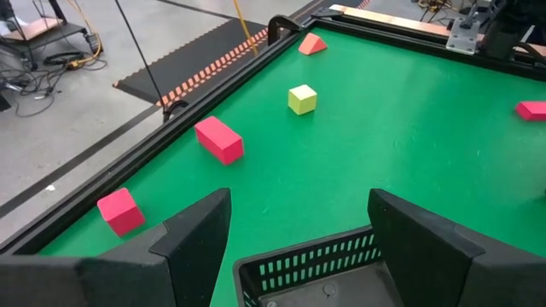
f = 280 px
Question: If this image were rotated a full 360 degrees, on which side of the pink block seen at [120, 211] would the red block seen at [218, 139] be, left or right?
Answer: right

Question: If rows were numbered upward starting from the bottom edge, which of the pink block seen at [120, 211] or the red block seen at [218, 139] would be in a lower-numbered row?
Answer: the pink block

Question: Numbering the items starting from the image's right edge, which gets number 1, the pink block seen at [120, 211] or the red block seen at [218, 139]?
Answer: the red block

